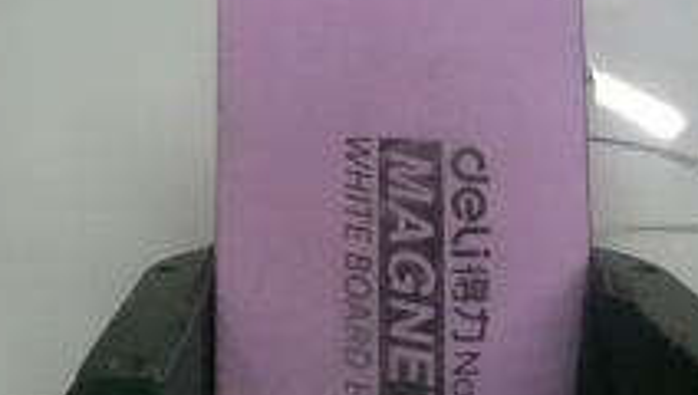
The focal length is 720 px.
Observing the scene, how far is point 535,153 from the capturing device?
9.5 centimetres

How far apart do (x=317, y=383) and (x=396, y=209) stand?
0.079ft

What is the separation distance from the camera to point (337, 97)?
9.2cm

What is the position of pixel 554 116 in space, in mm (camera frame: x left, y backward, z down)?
(-27, -96, -10)

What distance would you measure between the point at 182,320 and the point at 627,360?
0.169 ft

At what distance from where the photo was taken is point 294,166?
0.090 meters

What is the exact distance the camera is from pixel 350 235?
0.090 meters

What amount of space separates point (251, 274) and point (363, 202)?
17mm

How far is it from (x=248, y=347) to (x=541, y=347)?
3.8 centimetres

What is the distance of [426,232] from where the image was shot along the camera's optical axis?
0.091 metres

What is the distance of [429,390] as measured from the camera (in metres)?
0.089

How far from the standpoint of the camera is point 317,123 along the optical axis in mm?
91

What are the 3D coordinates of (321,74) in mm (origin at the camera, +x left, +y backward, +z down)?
(4, -93, -16)

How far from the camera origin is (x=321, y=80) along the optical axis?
0.093m

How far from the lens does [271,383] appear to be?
86 millimetres

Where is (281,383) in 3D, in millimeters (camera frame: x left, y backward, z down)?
(8, -87, 23)
